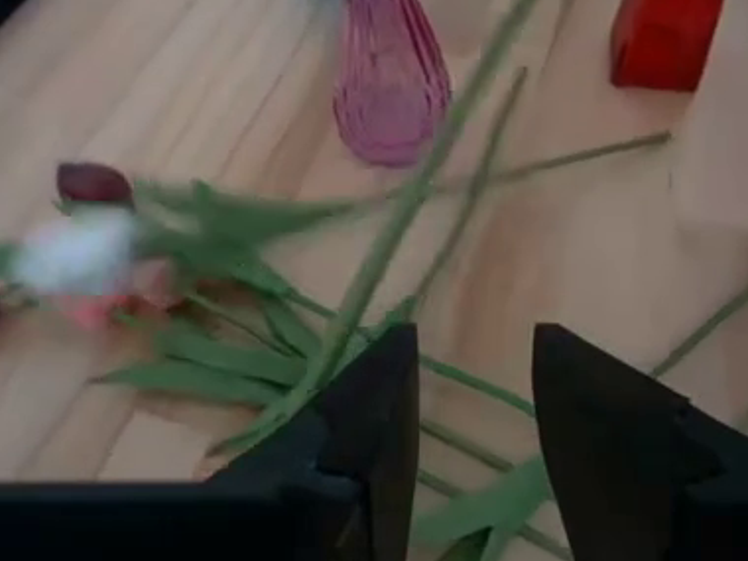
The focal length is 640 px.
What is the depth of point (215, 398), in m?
0.306
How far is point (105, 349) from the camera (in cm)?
32.2
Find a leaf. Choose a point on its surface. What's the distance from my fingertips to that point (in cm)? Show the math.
Where the fingertips would meet: at (480, 357), depth ≈ 11.0 cm
Leaf: at (174, 376), depth ≈ 30.5 cm
Forward = object depth − fingertip depth = 30.5 − 11.0 = 19.5 cm
Right of the fingertips ≈ -12.9 cm
Down from the fingertips ≈ 4.4 cm
Straight-line distance = √(forward² + right² + down²) = √(19.5² + (-12.9)² + 4.4²) = 23.8 cm
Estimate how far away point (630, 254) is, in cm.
33.2
